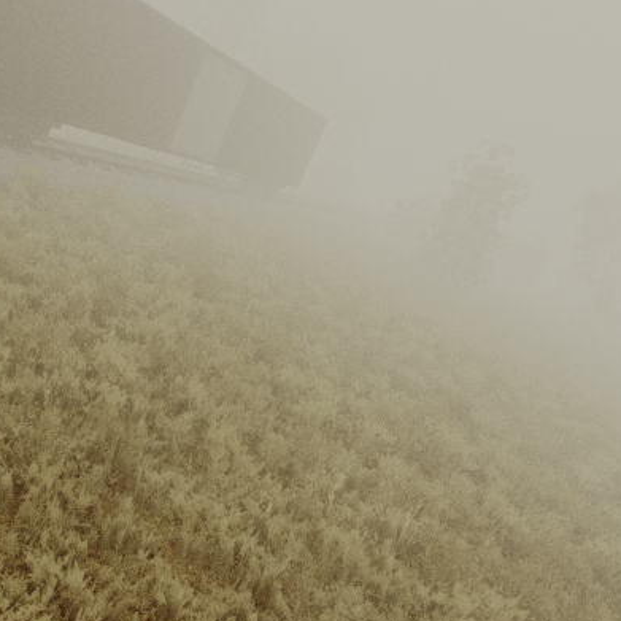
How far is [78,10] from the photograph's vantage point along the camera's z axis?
10.5 metres

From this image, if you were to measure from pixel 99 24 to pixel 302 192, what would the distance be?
3136cm

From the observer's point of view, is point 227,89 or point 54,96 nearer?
point 54,96

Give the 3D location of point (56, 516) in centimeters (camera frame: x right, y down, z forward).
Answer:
(-179, 142, 357)

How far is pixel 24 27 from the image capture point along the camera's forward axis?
31.6ft

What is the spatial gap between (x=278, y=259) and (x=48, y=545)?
1101cm

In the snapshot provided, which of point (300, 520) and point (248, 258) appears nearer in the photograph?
point (300, 520)

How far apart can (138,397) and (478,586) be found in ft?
13.0

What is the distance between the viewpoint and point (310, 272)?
14.2m

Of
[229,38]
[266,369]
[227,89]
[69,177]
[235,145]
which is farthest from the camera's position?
[229,38]

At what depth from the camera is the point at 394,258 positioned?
2824 cm

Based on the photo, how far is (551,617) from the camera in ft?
20.0

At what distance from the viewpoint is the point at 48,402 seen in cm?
532

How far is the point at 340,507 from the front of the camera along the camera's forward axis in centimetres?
585

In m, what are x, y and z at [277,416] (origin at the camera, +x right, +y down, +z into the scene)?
(-0.51, 1.41, 7.24)

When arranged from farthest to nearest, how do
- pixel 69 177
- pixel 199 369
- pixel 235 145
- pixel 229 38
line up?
pixel 229 38
pixel 235 145
pixel 69 177
pixel 199 369

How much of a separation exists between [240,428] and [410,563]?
2.27 metres

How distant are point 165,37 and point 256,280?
7.78 metres

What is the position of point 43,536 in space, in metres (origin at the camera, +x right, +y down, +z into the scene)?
(-1.92, 1.59, 3.65)

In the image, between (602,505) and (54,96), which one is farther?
(54,96)

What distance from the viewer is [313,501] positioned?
18.9 feet
